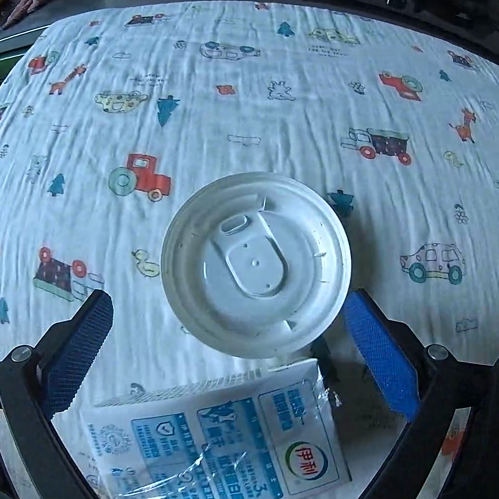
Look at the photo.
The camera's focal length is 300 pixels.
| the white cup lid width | 9.8 centimeters |
